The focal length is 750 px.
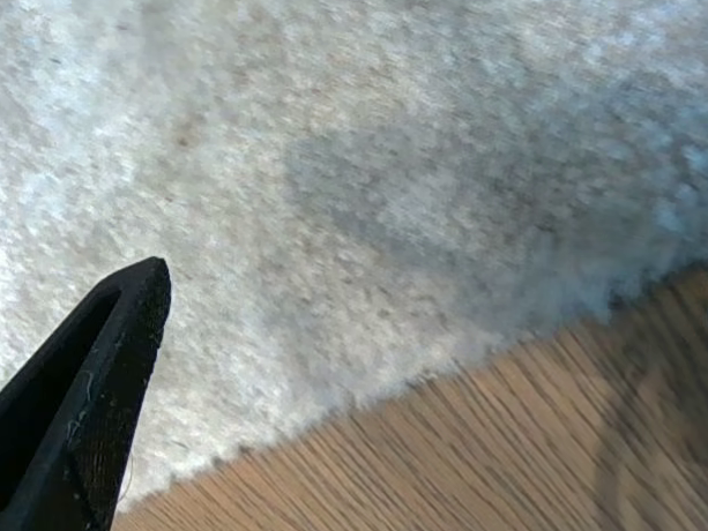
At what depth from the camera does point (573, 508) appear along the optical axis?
0.186m

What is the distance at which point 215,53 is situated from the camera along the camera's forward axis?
15.6 centimetres

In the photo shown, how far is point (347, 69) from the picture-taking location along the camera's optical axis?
5.65 inches

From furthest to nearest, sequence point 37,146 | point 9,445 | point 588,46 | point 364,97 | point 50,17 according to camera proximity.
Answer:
point 37,146 > point 50,17 > point 364,97 > point 588,46 > point 9,445

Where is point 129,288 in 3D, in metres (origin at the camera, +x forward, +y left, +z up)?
(0.116, 0.034, -0.004)

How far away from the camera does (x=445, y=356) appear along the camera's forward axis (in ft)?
0.577

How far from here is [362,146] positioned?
15.0cm

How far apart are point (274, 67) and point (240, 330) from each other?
0.073 metres

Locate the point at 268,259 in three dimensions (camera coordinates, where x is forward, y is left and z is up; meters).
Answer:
(0.177, 0.020, 0.001)

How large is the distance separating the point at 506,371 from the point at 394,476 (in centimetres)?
5.9

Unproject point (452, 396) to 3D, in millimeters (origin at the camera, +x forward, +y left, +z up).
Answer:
(186, -25, -33)

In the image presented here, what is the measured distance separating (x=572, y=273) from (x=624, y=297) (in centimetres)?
1.3

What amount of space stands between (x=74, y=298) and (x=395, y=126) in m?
0.128

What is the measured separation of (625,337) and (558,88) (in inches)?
2.26

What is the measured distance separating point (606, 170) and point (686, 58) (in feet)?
0.073

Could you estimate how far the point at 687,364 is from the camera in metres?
0.150

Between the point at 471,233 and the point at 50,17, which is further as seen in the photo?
the point at 50,17

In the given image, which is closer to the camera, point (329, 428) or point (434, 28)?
point (434, 28)

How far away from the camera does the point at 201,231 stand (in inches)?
7.23

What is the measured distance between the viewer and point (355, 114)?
14.8 cm

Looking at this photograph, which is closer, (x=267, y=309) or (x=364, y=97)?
(x=364, y=97)

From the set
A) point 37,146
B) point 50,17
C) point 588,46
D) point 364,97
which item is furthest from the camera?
point 37,146

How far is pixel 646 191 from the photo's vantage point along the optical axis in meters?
0.128
